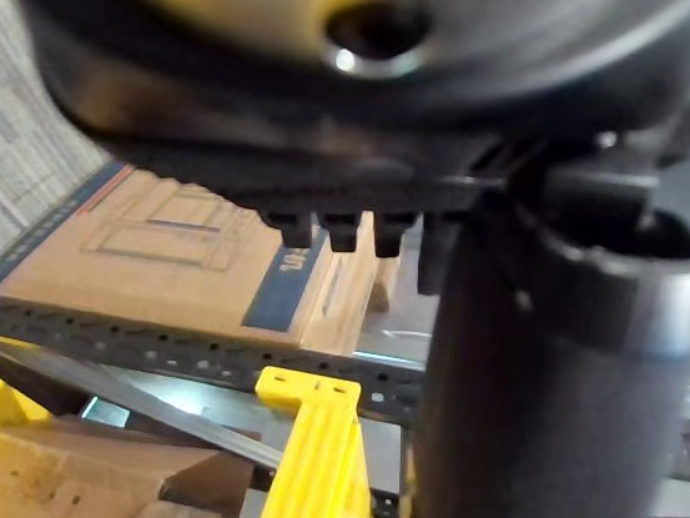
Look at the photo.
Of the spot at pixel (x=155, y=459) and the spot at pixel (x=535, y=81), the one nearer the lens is the spot at pixel (x=535, y=81).
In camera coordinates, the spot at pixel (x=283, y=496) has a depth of 0.27 metres.
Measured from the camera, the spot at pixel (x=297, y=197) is 0.07 metres away.
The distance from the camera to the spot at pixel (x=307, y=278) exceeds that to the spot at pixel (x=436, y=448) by 0.50 metres.
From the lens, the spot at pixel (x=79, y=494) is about 0.45 metres away.
